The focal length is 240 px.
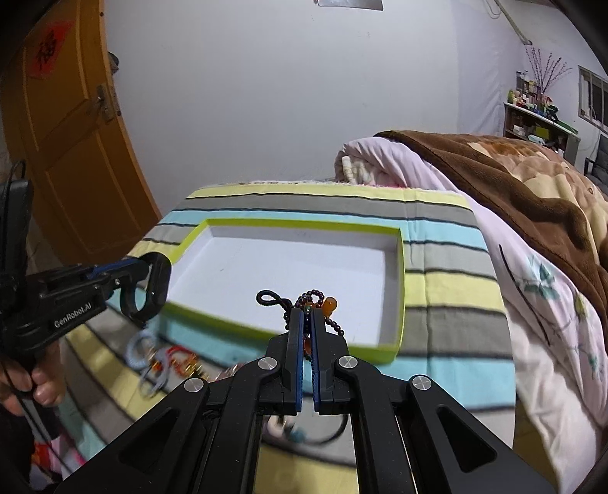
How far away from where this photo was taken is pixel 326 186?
431mm

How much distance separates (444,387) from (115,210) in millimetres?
1331

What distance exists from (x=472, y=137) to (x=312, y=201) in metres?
0.719

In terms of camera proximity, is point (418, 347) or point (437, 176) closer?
point (418, 347)

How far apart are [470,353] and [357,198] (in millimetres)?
293

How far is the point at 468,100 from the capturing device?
121.3 centimetres

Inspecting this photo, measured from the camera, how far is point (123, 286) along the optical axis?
0.539 ft

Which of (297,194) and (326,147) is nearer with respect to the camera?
(297,194)

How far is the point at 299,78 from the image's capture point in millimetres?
1029

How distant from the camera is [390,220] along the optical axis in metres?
0.328

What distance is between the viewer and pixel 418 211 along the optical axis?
332 millimetres

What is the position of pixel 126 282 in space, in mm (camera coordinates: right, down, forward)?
(-156, 30, 164)

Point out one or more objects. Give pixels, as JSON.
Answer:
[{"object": "pale blue beaded bracelet", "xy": [142, 350]}]

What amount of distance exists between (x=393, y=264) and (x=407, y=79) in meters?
1.457

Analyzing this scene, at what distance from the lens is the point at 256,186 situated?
47.5 centimetres

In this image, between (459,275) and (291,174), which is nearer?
(459,275)

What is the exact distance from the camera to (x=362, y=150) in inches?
24.80

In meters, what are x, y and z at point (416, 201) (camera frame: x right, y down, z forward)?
(0.185, -0.077, 0.355)
